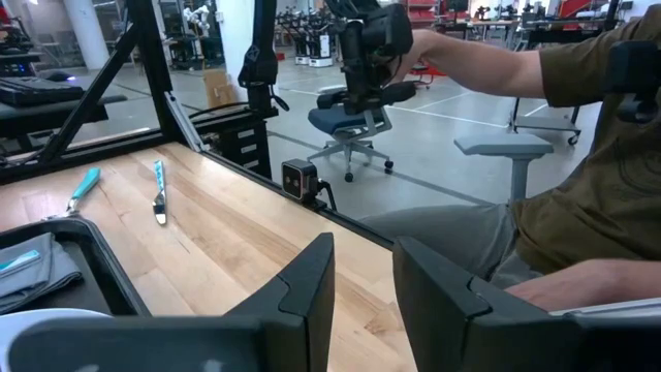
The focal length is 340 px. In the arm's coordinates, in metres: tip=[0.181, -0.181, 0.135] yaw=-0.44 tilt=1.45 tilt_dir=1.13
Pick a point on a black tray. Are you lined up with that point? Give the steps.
Black tray: pixel (104, 293)
Where the gripper would land if lowered straight down: below the image
Error right in the image ≈ -0.229 m
Error up in the image ≈ 0.143 m
Image right, in the arm's axes = (cos(yaw), sin(yaw)) = (cos(-0.44), sin(-0.44)) = (0.905, -0.426)
Image up, in the arm's axes = (-sin(yaw), cos(yaw)) = (0.426, 0.905)
Move = error right * image right + error up * image up = -0.229 * (0.905, -0.426) + 0.143 * (0.426, 0.905) = (-0.146, 0.227) m
New position = tip + move = (0.181, -0.181) + (-0.146, 0.227) = (0.035, 0.046) m
Length of the move = sqrt((-0.146)^2 + 0.227^2) = 0.270 m
Lined up (within 0.02 m)? 0.270 >= 0.02, so no
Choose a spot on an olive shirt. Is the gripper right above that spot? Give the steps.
Olive shirt: pixel (581, 211)
Where the gripper would land if lowered straight down: below the image
Error right in the image ≈ 0.301 m
Error up in the image ≈ 0.274 m
Image right, in the arm's axes = (cos(yaw), sin(yaw)) = (cos(-0.44), sin(-0.44)) = (0.905, -0.426)
Image up, in the arm's axes = (-sin(yaw), cos(yaw)) = (0.426, 0.905)
Move = error right * image right + error up * image up = 0.301 * (0.905, -0.426) + 0.274 * (0.426, 0.905) = (0.389, 0.120) m
New position = tip + move = (0.181, -0.181) + (0.389, 0.120) = (0.570, -0.061) m
Length of the move = sqrt(0.389^2 + 0.120^2) = 0.407 m
Lined up (within 0.02 m)? 0.407 >= 0.02, so no
